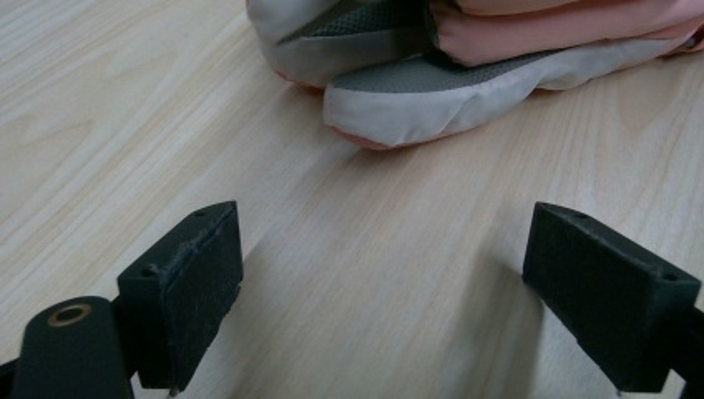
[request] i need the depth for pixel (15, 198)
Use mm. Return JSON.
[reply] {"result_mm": 114}
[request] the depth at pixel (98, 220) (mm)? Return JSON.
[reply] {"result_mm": 111}
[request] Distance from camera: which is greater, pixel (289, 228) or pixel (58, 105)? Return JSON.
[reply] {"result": "pixel (58, 105)"}
